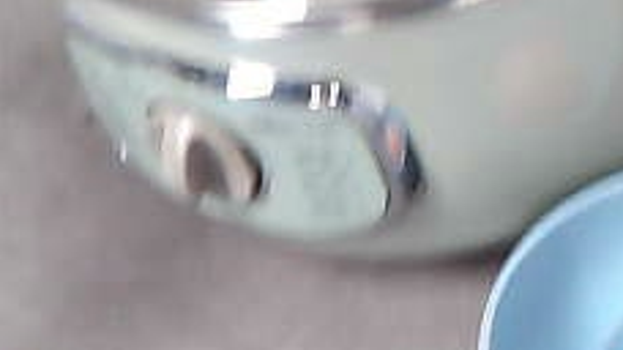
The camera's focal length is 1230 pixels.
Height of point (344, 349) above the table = 0.000 m
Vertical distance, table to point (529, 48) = 0.110 m
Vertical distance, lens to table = 0.372 m
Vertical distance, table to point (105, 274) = 0.000 m
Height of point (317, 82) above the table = 0.115 m
